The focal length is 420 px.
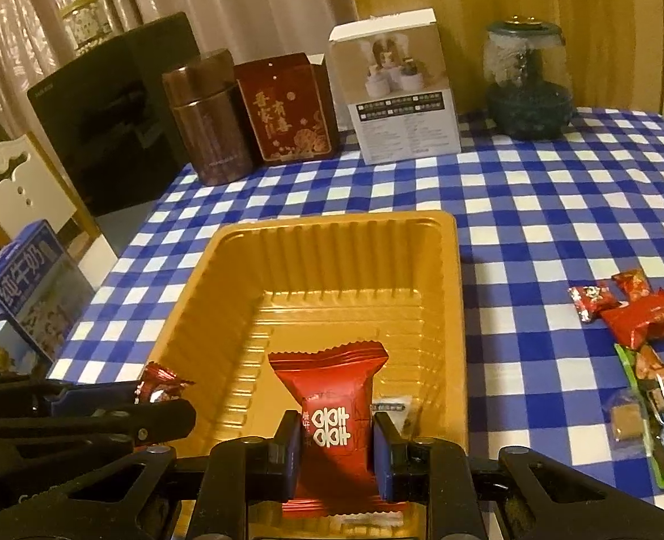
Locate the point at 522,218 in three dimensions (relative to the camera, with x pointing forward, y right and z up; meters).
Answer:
(0.411, 0.198, 0.058)

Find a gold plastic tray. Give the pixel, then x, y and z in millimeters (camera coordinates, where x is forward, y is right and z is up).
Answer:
(337, 226), at (366, 5, 38)

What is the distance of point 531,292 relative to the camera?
0.332m

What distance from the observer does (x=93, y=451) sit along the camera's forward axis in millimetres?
111

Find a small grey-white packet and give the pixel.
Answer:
[397,408]

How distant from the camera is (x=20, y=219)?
1.138 metres

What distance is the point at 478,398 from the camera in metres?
0.272

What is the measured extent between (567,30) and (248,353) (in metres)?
0.646

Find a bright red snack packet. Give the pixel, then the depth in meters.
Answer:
(334, 413), 0.131 meters

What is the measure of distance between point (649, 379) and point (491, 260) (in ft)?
0.607

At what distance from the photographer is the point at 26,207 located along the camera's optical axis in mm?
1168

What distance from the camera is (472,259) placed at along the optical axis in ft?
1.250

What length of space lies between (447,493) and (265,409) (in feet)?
0.854

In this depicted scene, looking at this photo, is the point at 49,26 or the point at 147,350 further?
the point at 49,26

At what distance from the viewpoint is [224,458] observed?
8.2 cm

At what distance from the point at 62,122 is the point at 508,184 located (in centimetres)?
90.4

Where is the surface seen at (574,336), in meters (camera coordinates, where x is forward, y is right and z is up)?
(0.287, 0.188, -0.046)

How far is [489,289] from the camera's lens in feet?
1.141

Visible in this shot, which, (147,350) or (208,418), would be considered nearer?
(208,418)

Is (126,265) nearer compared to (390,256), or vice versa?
(390,256)
